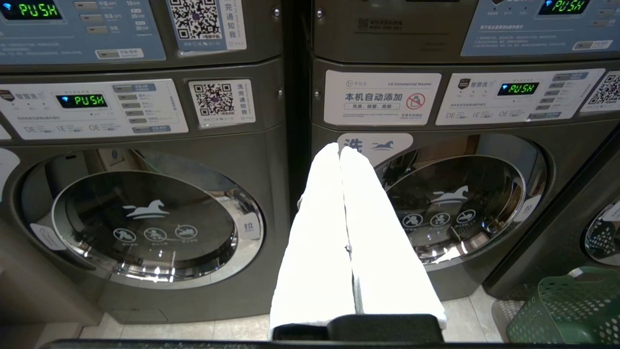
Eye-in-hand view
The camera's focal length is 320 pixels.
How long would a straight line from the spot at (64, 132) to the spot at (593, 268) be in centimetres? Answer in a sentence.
That's roughly 141.2 cm.
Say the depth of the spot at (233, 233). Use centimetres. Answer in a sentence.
I'd estimate 82.6 cm.
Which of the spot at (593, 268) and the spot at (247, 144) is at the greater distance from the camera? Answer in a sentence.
The farther one is the spot at (593, 268).
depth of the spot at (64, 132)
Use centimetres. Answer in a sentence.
I'd say 53.6 cm.
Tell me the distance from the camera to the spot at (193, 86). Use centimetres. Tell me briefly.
Maybe 51.0 cm.
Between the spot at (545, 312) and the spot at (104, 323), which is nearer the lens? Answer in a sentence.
The spot at (545, 312) is nearer.
